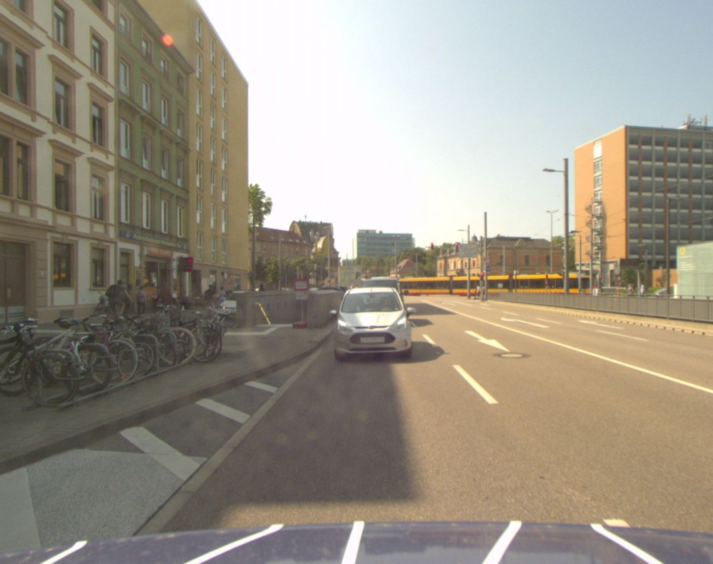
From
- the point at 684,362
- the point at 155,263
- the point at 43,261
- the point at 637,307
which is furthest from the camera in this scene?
the point at 155,263

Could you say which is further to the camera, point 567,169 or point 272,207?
point 272,207

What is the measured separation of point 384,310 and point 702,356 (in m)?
7.43

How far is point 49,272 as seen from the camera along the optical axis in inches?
746

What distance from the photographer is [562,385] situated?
296 inches

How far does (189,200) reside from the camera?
1300 inches

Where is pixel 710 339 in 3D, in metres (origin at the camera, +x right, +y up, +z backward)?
(11.00, -1.80, -14.28)

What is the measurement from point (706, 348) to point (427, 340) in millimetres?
7332

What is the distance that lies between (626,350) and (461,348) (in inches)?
159

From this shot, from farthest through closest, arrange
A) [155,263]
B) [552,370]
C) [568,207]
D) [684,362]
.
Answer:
[155,263] > [568,207] > [684,362] > [552,370]

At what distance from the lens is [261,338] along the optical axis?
14682 millimetres

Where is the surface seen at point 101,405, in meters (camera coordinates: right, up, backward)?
(-3.36, -1.64, -6.11)

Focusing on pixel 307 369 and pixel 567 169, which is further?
pixel 567 169

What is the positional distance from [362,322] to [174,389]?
4.10m

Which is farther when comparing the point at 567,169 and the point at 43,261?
the point at 567,169

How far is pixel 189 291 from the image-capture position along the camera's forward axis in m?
32.9

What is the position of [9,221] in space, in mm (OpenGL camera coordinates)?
(-12229, 2097, -16442)

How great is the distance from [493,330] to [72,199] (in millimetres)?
18556

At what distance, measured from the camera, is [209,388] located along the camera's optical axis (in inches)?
284

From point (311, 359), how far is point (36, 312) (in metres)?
13.1

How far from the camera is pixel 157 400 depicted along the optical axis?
21.3 feet

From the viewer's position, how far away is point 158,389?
727 cm

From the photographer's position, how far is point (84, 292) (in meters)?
21.2
